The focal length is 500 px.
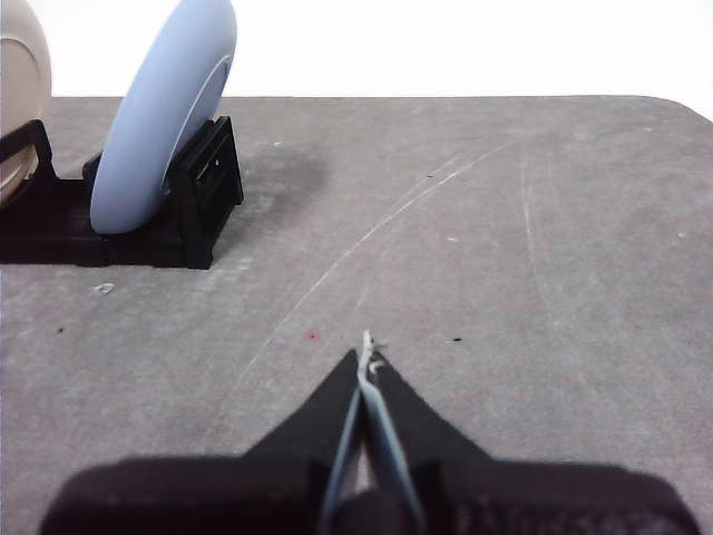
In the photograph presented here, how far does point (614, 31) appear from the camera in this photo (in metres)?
0.68

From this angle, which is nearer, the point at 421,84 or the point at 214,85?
the point at 214,85

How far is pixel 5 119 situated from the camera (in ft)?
1.25

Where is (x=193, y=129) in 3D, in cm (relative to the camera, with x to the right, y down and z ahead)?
(-12.0, -9.5, 35.2)

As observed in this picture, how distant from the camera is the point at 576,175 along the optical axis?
509mm

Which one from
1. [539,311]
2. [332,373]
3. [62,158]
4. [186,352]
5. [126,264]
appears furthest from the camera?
[62,158]

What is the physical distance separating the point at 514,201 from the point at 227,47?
274 mm

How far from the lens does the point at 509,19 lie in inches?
26.33

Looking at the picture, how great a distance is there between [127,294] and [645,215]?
42.3 centimetres

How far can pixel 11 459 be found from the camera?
9.44 inches

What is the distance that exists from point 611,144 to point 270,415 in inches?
19.93

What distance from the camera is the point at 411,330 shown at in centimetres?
31.8

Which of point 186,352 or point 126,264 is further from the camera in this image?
point 126,264

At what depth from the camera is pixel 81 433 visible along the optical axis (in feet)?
0.83

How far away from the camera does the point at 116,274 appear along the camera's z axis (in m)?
0.37

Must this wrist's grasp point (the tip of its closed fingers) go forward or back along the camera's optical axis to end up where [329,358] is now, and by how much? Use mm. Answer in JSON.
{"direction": "forward", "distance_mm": 163}

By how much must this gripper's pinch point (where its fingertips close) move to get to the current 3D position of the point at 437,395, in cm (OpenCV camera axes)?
(3.9, 4.5, 14.0)

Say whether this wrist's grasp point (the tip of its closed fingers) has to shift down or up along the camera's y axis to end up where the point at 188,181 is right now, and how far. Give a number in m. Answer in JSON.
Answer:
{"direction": "up", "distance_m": 0.083}

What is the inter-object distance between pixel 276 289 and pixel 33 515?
0.18 meters

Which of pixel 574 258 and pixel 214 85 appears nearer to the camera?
pixel 214 85

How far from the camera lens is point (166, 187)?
13.42 inches

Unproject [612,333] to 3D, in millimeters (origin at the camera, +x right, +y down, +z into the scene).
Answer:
(153, 42, 314)

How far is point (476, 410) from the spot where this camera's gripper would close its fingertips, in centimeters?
15.2

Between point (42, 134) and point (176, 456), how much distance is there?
33.2 centimetres

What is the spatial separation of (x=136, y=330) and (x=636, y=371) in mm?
300

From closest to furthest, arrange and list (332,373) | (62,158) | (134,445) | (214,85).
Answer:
1. (332,373)
2. (134,445)
3. (214,85)
4. (62,158)

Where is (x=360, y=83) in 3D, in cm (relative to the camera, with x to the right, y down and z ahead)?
(-0.7, -26.1, 71.8)
